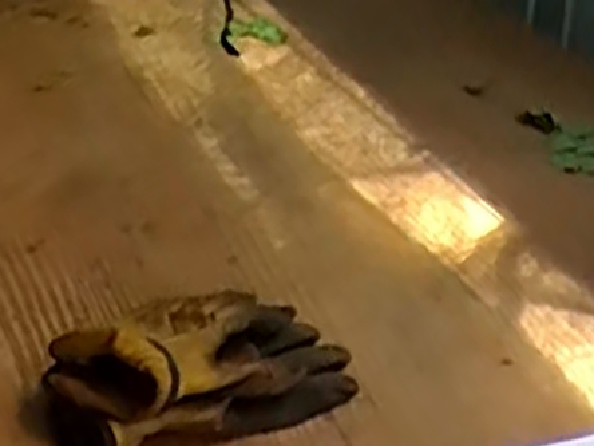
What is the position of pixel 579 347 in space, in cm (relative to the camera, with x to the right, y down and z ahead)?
(22.2, 9.8, 81.3)

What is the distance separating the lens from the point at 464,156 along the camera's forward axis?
1097 millimetres

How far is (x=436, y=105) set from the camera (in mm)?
1195

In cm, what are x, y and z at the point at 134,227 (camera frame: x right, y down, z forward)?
(-13.8, 0.3, 90.7)

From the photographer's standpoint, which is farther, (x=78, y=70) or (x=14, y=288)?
(x=78, y=70)

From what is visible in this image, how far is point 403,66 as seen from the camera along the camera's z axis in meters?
1.28

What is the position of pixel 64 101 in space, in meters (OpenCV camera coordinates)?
(-0.246, -0.129, 1.135)

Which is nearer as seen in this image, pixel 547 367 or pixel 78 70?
pixel 547 367

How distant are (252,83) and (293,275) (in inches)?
15.32

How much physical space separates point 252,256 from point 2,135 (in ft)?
1.09

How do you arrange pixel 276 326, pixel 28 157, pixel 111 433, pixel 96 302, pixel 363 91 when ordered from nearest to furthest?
pixel 111 433 → pixel 276 326 → pixel 96 302 → pixel 28 157 → pixel 363 91

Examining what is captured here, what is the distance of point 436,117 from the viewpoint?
1168 mm

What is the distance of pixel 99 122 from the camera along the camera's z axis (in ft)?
3.62

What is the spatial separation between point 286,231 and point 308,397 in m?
0.26

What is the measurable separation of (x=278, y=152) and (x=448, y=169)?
175 millimetres

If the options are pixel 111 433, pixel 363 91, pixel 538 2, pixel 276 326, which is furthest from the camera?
pixel 538 2

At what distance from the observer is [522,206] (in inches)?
40.02

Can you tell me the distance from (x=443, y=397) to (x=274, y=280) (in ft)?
0.64

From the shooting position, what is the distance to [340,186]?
1.00 meters

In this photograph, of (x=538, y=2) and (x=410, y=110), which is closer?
(x=410, y=110)

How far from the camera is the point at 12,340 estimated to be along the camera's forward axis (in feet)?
2.61

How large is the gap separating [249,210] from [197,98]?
0.774 feet

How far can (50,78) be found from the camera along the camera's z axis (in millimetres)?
1159
